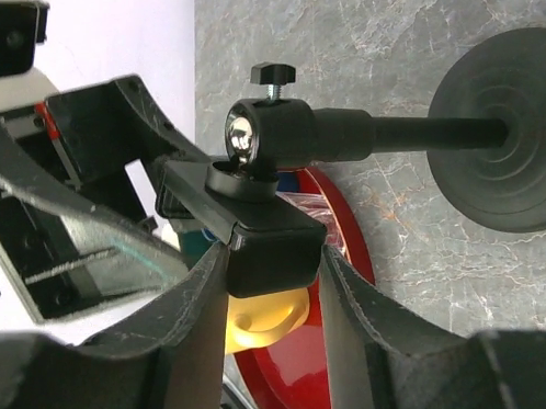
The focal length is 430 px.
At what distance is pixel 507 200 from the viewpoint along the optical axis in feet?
0.771

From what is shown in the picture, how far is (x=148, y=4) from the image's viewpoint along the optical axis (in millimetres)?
745

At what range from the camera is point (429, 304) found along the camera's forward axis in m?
0.305

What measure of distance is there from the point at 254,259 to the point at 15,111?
0.520 ft

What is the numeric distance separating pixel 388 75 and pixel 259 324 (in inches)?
9.43

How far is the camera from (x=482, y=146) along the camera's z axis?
0.743ft

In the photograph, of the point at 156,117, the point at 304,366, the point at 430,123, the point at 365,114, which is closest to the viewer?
the point at 365,114

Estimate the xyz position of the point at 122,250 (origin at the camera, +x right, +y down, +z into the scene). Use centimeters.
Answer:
(-6.2, 1.9, 17.9)

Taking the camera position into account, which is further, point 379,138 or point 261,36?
point 261,36

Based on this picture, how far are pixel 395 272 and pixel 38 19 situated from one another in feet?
0.939

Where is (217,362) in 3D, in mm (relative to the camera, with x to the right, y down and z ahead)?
(-14, 41, 113)

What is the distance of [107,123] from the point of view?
24.4cm

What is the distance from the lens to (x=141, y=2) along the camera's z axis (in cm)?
73.9

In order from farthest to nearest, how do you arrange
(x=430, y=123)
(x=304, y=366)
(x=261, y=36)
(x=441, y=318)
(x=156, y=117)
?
1. (x=261, y=36)
2. (x=304, y=366)
3. (x=441, y=318)
4. (x=156, y=117)
5. (x=430, y=123)

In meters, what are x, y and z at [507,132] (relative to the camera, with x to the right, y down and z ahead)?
(0.127, -0.039, 0.227)

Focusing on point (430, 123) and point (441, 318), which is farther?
point (441, 318)

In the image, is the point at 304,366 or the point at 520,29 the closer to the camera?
the point at 520,29

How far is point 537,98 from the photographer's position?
0.215 metres

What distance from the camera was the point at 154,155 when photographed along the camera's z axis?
0.249 m

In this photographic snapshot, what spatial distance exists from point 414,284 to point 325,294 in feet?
0.681

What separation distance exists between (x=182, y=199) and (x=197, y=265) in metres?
0.053

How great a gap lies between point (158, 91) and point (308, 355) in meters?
0.543

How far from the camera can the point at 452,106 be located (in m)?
0.253
